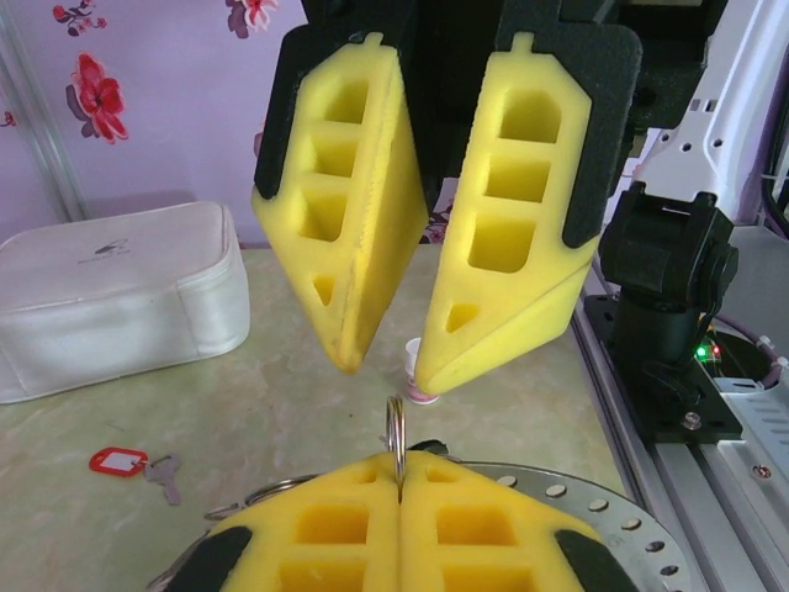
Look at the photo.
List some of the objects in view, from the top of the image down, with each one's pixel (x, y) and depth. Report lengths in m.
white leather case: [93, 301]; 0.427 m
red key tag: [111, 460]; 0.373 m
silver key: [162, 471]; 0.362 m

